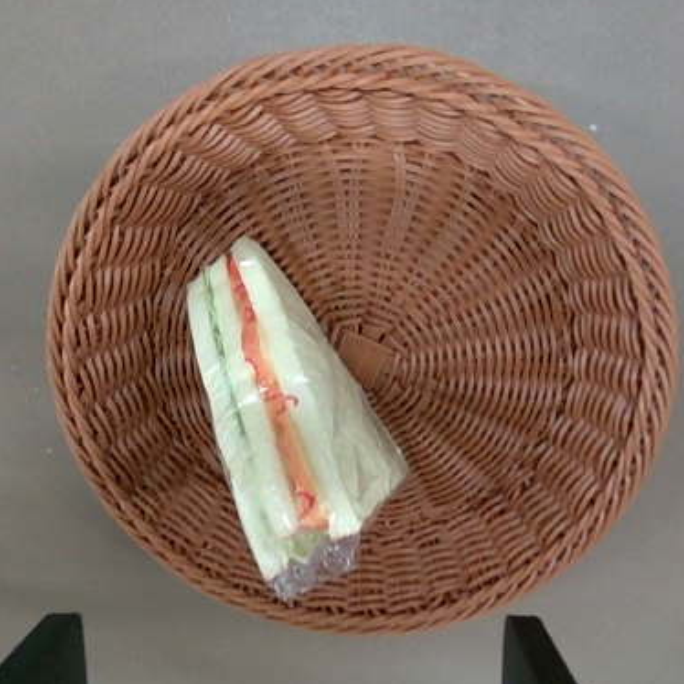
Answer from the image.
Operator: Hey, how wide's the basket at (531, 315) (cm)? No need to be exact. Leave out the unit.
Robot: 29
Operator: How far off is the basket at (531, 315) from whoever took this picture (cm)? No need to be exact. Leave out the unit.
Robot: 36
